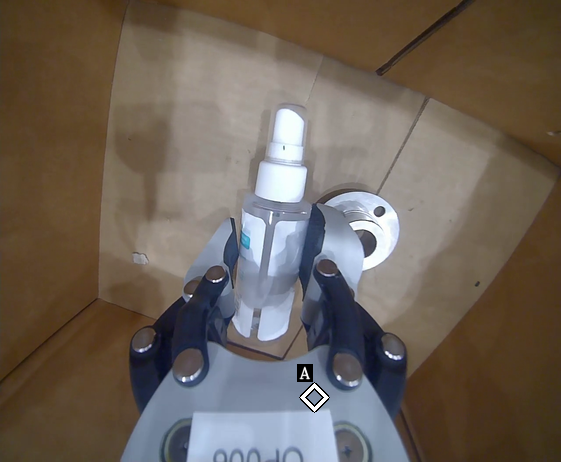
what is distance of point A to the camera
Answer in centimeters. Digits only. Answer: 5.5
